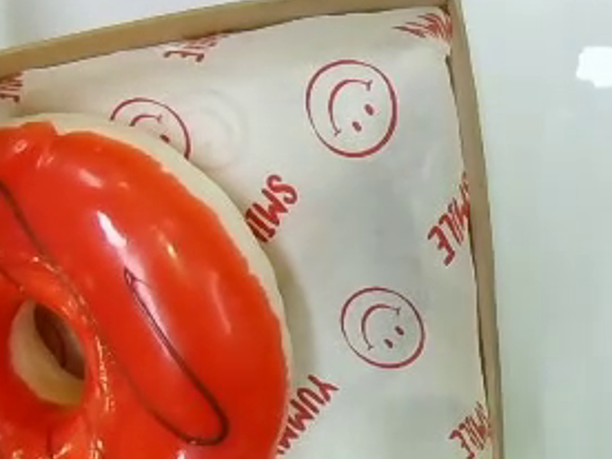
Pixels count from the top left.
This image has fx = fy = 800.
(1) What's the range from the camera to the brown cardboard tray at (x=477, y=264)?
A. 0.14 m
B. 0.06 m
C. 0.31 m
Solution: A. 0.14 m
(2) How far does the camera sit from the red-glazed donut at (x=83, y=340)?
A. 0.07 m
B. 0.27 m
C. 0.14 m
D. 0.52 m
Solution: C. 0.14 m
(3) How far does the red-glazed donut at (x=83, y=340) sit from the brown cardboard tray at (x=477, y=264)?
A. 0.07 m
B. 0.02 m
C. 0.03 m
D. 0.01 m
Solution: A. 0.07 m
